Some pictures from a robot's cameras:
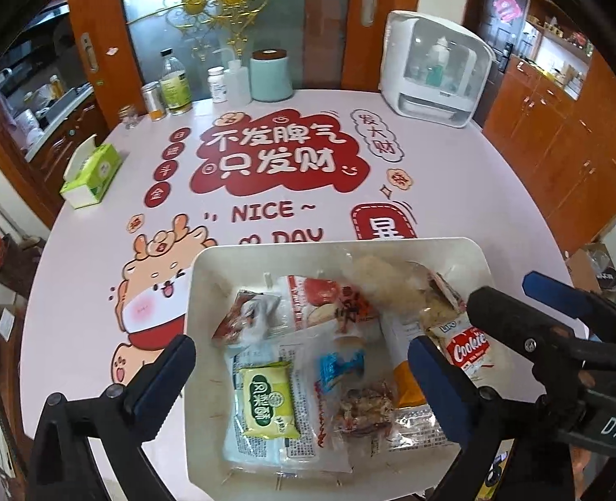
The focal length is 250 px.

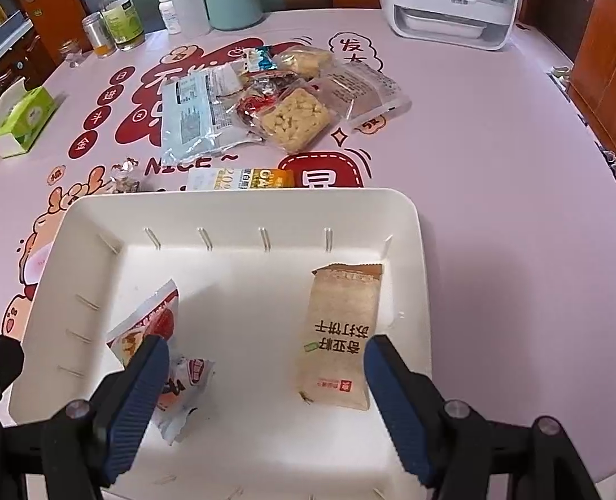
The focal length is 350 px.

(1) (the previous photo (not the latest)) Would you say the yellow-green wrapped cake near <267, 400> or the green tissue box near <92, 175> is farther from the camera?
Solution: the green tissue box
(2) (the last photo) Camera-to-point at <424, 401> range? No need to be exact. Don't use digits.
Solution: three inches
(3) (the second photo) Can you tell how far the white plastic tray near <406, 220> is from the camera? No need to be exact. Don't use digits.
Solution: ten inches
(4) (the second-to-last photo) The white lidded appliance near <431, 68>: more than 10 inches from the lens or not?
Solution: yes
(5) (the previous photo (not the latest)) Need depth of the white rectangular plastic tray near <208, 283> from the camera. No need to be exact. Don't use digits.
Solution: ten inches
